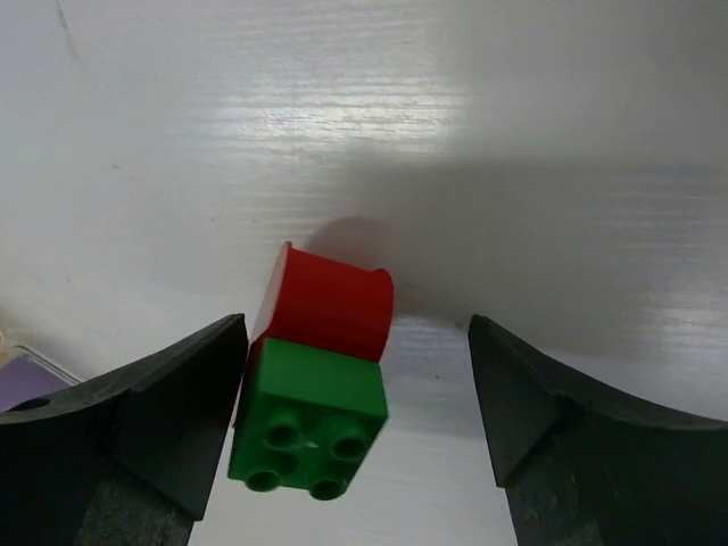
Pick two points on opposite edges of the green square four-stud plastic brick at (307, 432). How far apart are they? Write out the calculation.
True span ≈ 3.4 cm
Edges: (295, 487), (327, 352)
Span in pixels = √((327 - 295)² + (487 - 352)²) = 139 px
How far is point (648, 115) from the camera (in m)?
0.12
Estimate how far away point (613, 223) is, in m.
0.13
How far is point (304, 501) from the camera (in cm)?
19.6
